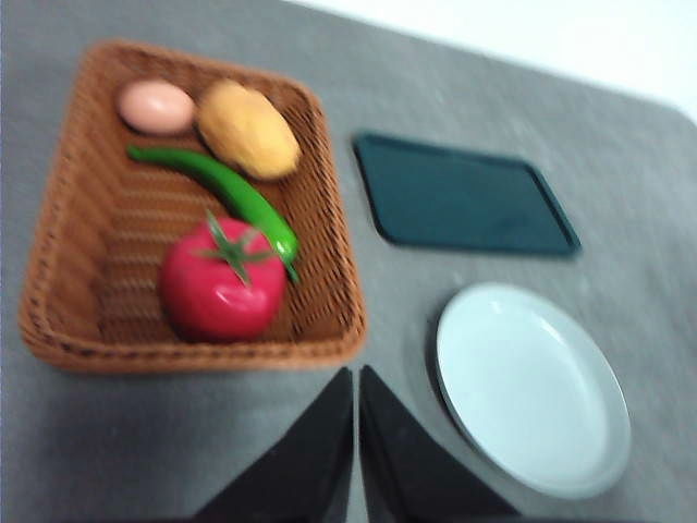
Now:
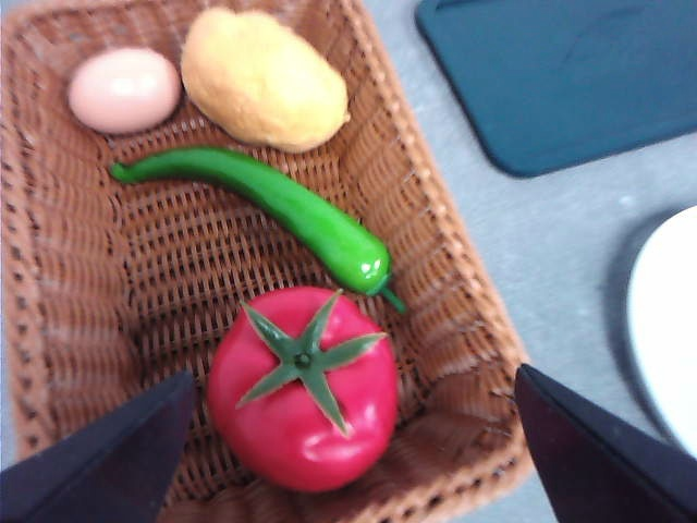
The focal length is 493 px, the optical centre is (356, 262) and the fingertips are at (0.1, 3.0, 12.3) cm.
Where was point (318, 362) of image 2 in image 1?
[241, 255]
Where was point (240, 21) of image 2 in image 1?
[244, 90]
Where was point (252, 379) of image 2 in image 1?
[198, 252]
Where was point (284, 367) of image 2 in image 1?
[220, 251]
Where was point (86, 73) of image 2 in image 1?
[135, 87]
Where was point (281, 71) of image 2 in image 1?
[263, 123]
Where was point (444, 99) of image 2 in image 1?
[360, 191]
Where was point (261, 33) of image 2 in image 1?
[257, 100]
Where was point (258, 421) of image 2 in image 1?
[196, 273]
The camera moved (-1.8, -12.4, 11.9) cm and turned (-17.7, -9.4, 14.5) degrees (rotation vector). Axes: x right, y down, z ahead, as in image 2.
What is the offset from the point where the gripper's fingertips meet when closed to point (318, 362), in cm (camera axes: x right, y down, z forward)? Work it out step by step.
Match in image 1: (241, 255)
Lens distortion: small
With the camera's turn undone = (241, 255) rotated by (17.7, 9.4, -14.5) degrees = (303, 121)
Disparity in y = 121 − 362 = -241 px
Pixels from centre = 121 − 262 = -141 px
Depth = (focal length × move down − pixels from centre × move ahead) ÷ disparity = (493 × (-12.4) − (-141) × 11.9) ÷ (-241) = (-6113.2 − (-1677.9)) ÷ (-241) = -4435.3 ÷ (-241) = 18.4 cm
Right of the camera = (x − centre x) × depth ÷ focal length = (318 − 356) × 18.4 ÷ 493 = -1.4 cm
Down from the camera = (y − centre y) × depth ÷ focal length = (362 − 262) × 18.4 ÷ 493 = 3.7 cm
Offset = (right, down, depth) − fingertips = (-1.4, 3.7, 18.4) − (0.1, 3.0, 12.3) = (-1.5, 0.7, 6.1) cm
Is that point where the fingertips would close? no
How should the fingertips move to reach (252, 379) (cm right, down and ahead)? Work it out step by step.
Match in image 1: (198, 252)
Lens distortion: small
With the camera's turn undone = (198, 252) rotated by (17.7, 9.4, -14.5) degrees = (262, 130)
Disparity in y = 130 − 379 = -249 px
Pixels from centre = 130 − 262 = -132 px
Depth = (focal length × move down − pixels from centre × move ahead) ÷ disparity = (493 × (-12.4) − (-132) × 11.9) ÷ (-249) = (-6113.2 − (-1570.8)) ÷ (-249) = -4542.4 ÷ (-249) = 18.2 cm
Right of the camera = (x − centre x) × depth ÷ focal length = (252 − 356) × 18.2 ÷ 493 = -3.8 cm
Down from the camera = (y − centre y) × depth ÷ focal length = (379 − 262) × 18.2 ÷ 493 = 4.3 cm
Offset = (right, down, depth) − fingertips = (-3.8, 4.3, 18.2) − (0.1, 3.0, 12.3) = (-3.9, 1.3, 5.9) cm
Is that point where the fingertips would close? no
